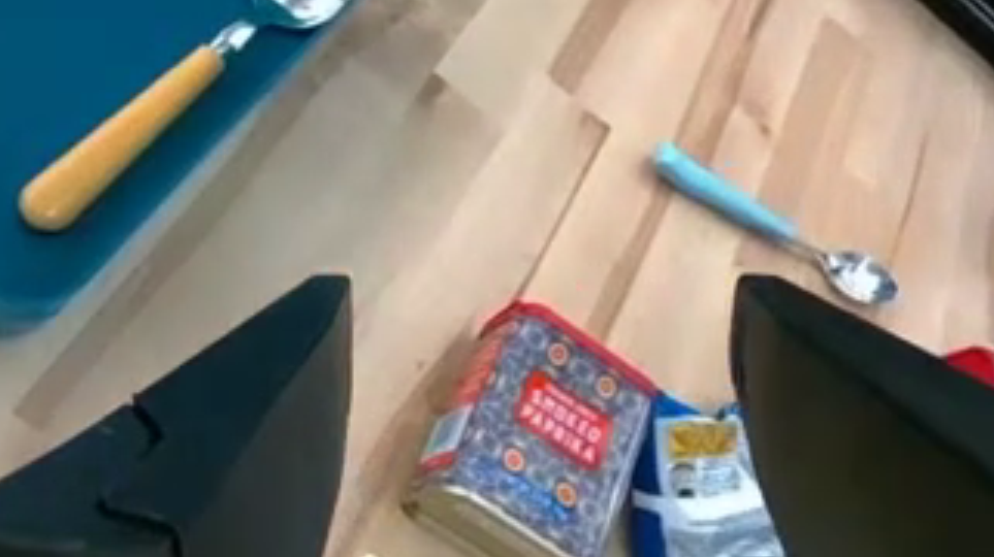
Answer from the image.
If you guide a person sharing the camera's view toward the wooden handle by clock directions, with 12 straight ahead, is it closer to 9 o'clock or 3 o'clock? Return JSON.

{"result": "9 o'clock"}

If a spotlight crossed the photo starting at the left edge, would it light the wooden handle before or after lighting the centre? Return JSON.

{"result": "before"}

